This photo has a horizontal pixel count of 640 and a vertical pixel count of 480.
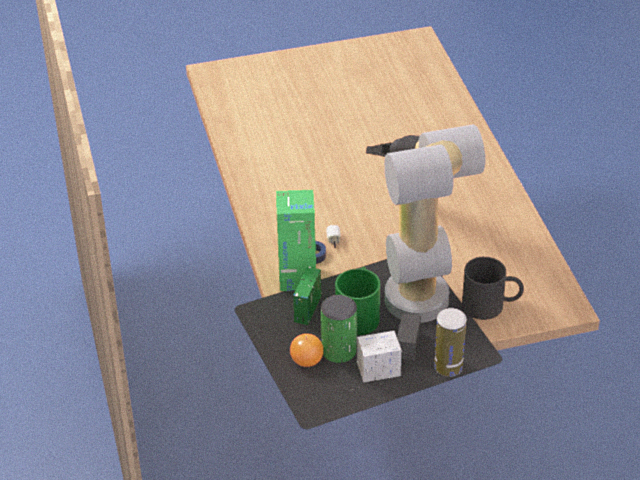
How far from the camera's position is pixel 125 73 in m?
4.58

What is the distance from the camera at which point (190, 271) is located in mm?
3911

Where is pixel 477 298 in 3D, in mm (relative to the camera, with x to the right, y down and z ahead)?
(302, 112, 2837)

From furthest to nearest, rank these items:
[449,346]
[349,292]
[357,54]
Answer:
1. [357,54]
2. [349,292]
3. [449,346]

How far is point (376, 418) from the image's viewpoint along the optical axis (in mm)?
3522

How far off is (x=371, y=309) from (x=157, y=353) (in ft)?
3.37

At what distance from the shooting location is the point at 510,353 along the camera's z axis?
3676mm

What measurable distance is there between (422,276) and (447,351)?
0.17 metres

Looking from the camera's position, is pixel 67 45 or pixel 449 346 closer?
pixel 449 346

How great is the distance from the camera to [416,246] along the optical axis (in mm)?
2772

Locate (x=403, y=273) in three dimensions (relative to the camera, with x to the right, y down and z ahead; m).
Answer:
(0.157, 0.063, 2.783)

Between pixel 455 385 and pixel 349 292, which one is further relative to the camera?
pixel 455 385

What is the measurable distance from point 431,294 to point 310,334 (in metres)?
0.26

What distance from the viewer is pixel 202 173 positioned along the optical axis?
4215 millimetres

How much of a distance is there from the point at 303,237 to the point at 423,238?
0.24 m

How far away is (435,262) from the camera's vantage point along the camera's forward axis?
278.8 cm

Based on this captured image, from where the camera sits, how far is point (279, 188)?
10.419ft
